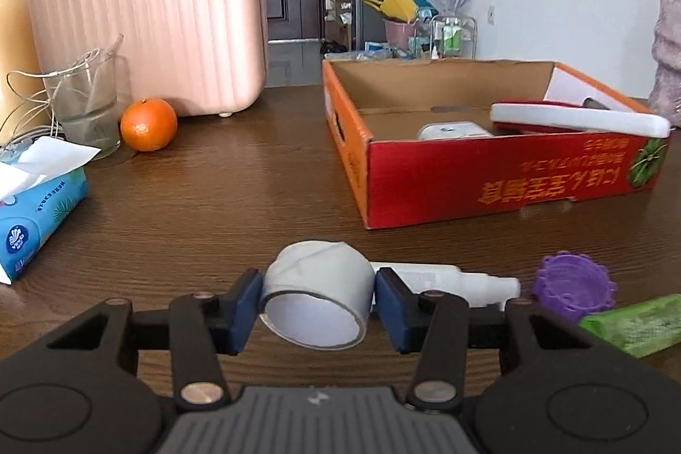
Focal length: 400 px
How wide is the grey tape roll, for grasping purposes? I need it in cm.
Roughly 3.8 cm.
